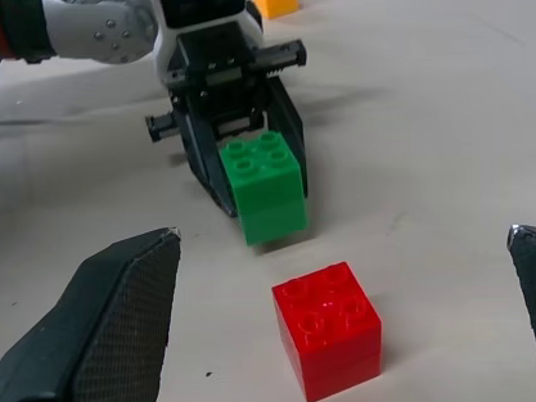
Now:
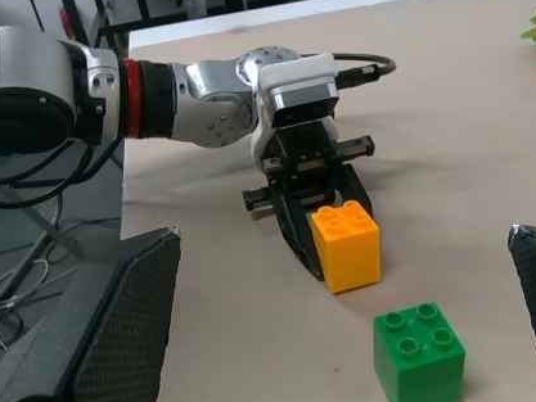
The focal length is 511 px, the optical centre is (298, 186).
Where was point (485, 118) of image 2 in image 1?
[365, 2]
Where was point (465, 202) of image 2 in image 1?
[339, 77]
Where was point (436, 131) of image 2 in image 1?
[317, 16]
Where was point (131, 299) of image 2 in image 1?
on the gripper
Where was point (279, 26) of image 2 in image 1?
out of view
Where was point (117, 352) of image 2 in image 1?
on the gripper
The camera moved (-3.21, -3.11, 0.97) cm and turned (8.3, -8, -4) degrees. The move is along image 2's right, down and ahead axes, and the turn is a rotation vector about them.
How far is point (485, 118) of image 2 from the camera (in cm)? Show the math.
Match in image 1: (365, 2)
Lens distortion: small
Without the rotation = (365, 2) rotated by (-8.3, 8, 4) degrees = (445, 85)
Disparity in x = 445 - 485 = -40 px
Pixels from centre = 445 - 298 = 147 px
Depth = (focal length * move right - pixels from centre * move ahead) / disparity = (511 * (-3.21) - 147 * 0.97) / (-40) = (-1640.31 - 142.59) / (-40) = -1782.9 / (-40) = 44.6 cm
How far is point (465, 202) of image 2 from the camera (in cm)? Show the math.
Match in image 1: (339, 77)
Lens distortion: small
Without the rotation = (339, 77) rotated by (-8.3, 8, 4) degrees = (416, 157)
Disparity in x = 416 - 465 = -49 px
Pixels from centre = 416 - 298 = 118 px
Depth = (focal length * move right - pixels from centre * move ahead) / disparity = (511 * (-3.21) - 118 * 0.97) / (-49) = (-1640.31 - 114.46) / (-49) = -1754.77 / (-49) = 35.8 cm
